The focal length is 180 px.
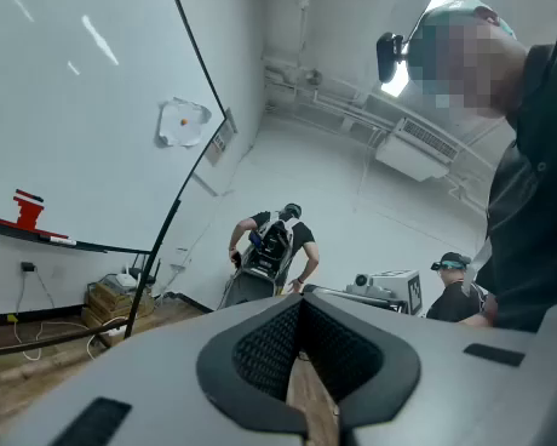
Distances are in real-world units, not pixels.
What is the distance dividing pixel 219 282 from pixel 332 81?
286.7 cm

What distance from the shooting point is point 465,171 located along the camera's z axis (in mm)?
1901

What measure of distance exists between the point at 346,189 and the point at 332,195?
0.246 meters

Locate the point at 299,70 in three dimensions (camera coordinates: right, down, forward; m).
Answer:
(0.212, -1.806, 1.735)

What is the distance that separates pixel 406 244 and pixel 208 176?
2792mm

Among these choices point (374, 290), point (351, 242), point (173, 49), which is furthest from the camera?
point (351, 242)

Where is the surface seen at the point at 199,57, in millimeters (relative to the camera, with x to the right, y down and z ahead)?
(-380, -721, 603)

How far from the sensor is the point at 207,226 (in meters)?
2.371

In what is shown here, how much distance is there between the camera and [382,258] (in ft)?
7.463

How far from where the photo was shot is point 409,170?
2257 millimetres

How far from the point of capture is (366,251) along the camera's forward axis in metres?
2.293

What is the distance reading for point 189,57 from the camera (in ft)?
1.842

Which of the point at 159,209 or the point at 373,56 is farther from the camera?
the point at 373,56

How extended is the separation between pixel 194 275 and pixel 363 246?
7.347ft

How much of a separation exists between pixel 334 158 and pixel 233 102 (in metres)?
1.619

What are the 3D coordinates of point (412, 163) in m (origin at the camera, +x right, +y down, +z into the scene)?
(1.893, -0.825, 2.097)

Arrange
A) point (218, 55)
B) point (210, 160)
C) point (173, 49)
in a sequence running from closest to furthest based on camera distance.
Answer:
1. point (173, 49)
2. point (218, 55)
3. point (210, 160)

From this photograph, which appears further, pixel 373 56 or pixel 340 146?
pixel 340 146

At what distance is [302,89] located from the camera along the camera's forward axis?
1.986 meters

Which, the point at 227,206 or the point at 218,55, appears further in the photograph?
the point at 227,206

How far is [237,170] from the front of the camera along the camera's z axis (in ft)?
8.237

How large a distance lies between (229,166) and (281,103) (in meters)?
1.283

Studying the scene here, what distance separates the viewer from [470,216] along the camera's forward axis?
91.41 inches
